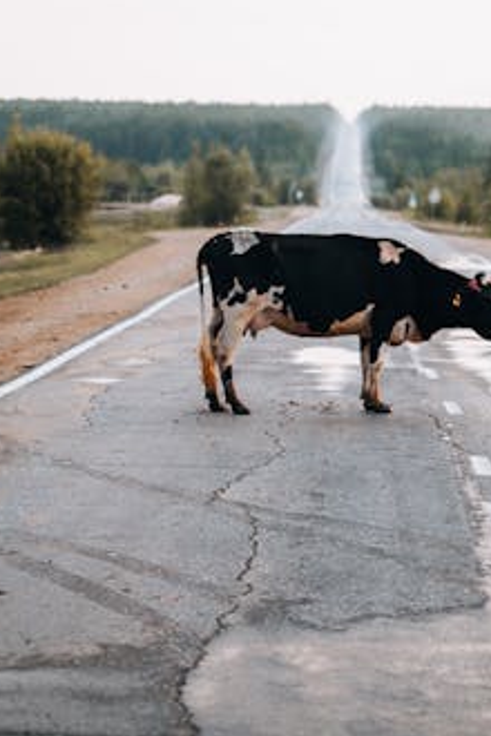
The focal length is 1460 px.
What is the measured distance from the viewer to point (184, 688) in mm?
6391

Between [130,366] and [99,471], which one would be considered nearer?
[99,471]

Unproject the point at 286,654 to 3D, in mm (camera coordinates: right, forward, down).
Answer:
(194, 6857, 1293)

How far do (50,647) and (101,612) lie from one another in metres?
0.61

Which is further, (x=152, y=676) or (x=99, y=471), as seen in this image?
(x=99, y=471)

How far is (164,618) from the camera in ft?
24.3

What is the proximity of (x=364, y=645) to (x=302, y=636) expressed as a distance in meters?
0.33

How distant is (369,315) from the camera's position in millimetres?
14095

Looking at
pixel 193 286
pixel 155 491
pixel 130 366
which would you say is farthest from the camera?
pixel 193 286

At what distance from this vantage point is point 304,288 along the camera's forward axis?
1395 centimetres

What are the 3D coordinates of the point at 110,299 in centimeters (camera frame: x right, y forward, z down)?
(-290, 3169, -148)

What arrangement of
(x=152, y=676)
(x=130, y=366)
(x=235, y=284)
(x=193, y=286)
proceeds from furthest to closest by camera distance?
(x=193, y=286)
(x=130, y=366)
(x=235, y=284)
(x=152, y=676)

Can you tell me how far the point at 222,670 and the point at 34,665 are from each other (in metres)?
0.82

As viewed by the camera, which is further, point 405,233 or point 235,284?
point 405,233

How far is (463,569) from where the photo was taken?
27.4 ft

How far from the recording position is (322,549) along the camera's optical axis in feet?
28.9

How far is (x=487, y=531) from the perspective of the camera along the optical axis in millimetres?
9342

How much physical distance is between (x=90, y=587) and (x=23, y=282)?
3210cm

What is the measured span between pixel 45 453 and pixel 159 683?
5.86 m

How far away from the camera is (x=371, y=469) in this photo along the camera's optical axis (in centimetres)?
1141

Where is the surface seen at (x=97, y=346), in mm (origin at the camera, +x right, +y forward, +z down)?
(-2134, 21368, -322)

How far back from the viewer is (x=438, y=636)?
709 centimetres

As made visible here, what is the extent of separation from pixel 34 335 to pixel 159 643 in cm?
1686
